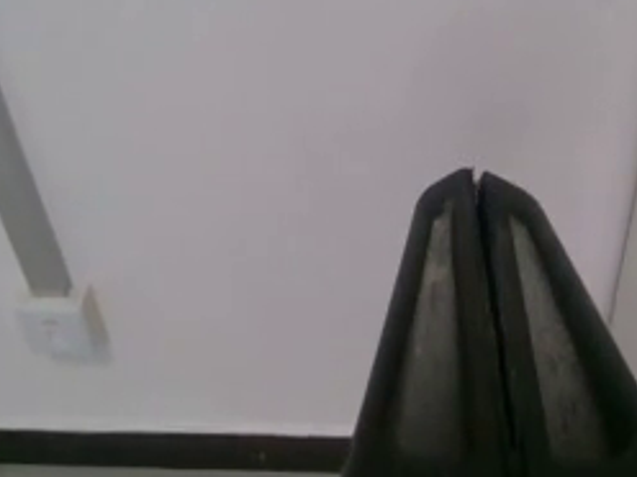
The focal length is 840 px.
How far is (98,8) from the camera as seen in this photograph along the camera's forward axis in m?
0.56

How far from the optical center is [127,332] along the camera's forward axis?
29.50 inches

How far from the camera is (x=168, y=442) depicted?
2.730 feet

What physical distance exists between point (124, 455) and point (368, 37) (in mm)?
511

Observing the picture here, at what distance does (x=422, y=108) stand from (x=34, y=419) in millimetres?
507

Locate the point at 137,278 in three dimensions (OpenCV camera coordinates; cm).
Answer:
(-14.8, 3.2, 70.8)

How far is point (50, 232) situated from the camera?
0.68 m

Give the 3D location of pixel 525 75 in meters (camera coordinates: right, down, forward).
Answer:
(0.140, -0.111, 0.556)

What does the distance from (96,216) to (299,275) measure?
16.5cm

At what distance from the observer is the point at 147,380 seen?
2.583ft

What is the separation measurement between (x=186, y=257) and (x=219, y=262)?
1.06 inches

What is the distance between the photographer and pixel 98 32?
0.57m

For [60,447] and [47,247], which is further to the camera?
[60,447]

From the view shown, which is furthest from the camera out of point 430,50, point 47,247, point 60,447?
point 60,447

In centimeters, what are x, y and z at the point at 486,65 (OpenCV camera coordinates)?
(11.3, -11.7, 55.4)

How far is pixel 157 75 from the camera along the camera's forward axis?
586 mm

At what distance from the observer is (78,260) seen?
0.70 metres

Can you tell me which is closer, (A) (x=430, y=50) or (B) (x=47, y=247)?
(A) (x=430, y=50)

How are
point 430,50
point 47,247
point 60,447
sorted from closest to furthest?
point 430,50
point 47,247
point 60,447

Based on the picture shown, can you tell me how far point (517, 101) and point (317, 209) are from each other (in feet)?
0.57

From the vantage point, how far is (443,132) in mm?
590

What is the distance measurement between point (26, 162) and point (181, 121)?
126mm

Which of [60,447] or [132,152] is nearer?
[132,152]
